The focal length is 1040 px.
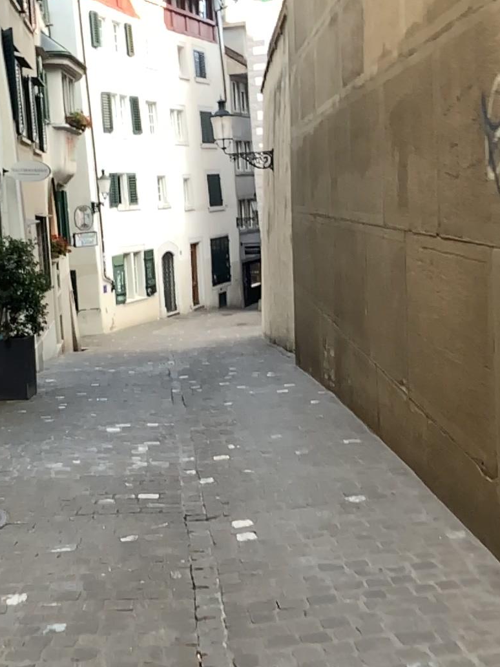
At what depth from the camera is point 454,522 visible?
460 centimetres

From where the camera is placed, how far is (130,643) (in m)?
3.40

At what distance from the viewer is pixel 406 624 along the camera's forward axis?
3.48 m

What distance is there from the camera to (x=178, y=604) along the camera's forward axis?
374 centimetres

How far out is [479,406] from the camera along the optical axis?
4196 millimetres

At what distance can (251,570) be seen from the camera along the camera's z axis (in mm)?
4083

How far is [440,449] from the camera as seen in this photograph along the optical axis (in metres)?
4.92

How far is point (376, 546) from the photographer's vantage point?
4.30 meters
